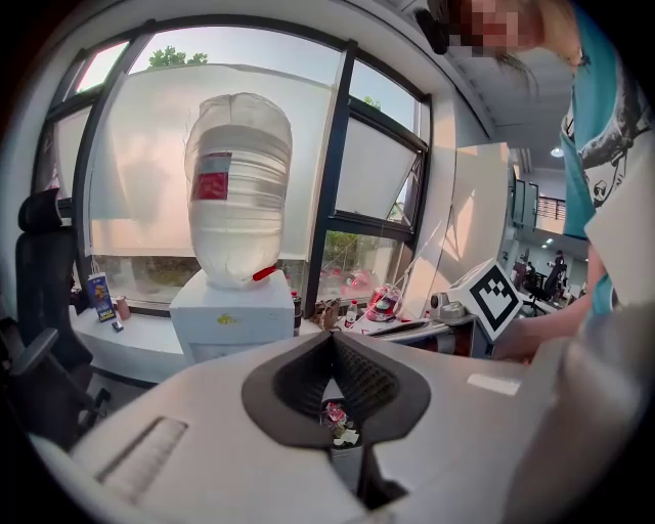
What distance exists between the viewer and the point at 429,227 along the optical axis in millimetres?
1157

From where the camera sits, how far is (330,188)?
0.835 m

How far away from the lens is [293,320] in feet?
1.190

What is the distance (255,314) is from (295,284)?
77.2cm

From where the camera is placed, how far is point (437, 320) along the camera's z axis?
0.512ft

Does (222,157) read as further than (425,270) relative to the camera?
No

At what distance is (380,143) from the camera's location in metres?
0.967

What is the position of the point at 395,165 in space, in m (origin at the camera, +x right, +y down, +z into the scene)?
(0.537, -0.771, 1.088)

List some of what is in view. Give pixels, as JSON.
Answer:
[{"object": "big water bottle", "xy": [237, 185]}]

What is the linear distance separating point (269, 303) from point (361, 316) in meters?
0.885

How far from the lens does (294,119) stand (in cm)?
71.8

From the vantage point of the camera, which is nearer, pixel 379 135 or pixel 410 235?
pixel 379 135

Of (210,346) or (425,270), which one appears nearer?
(210,346)

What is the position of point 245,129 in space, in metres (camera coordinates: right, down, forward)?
(-0.173, -0.266, 0.235)

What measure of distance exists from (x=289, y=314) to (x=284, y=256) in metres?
0.641

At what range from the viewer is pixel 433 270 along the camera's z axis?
112.0 cm

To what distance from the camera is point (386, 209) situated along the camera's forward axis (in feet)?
3.901

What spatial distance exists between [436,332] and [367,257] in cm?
131.6
